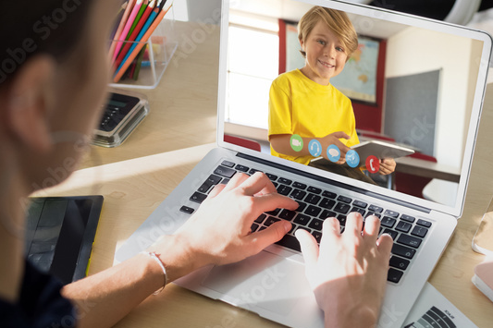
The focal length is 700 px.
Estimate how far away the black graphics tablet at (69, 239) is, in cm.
101.6
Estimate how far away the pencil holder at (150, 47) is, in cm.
136.8
